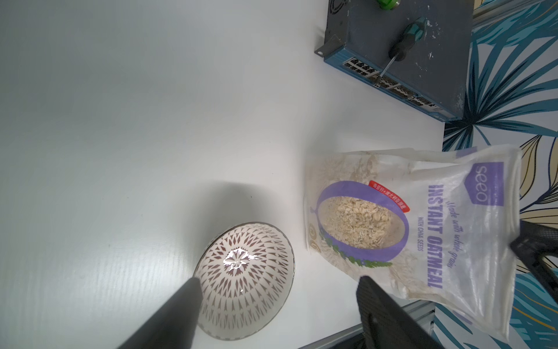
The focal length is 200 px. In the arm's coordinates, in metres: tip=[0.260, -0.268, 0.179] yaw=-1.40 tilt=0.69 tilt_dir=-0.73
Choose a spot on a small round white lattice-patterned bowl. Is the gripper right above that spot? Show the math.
Small round white lattice-patterned bowl: pixel (245, 269)
Going straight down, the gripper lands at: (203, 211)
Offset right in the image: about 0.044 m
Offset up in the image: about -0.073 m
Image right, in the arm's axes = (cos(yaw), sin(yaw)) = (cos(-1.40), sin(-1.40)) = (0.170, -0.985)
Image up, in the arm's axes = (-sin(yaw), cos(yaw)) = (0.985, 0.170)
Move = offset right * image right + offset up * image up = 0.044 * (0.170, -0.985) + (-0.073) * (0.985, 0.170) = (-0.064, -0.056) m
Target = tip + move = (0.260, -0.268) + (-0.064, -0.056) = (0.196, -0.324) m
Distance to move = sqrt((-0.064)^2 + (-0.056)^2) = 0.085 m
Lined up (within 0.02 m)? 0.085 >= 0.02, so no
